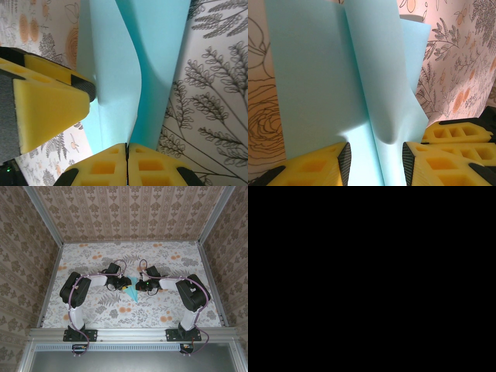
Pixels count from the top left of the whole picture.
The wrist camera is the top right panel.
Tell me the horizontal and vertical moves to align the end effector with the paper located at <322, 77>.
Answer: left: 2.5 cm / up: 4.8 cm
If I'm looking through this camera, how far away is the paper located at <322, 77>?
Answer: 6.8 cm
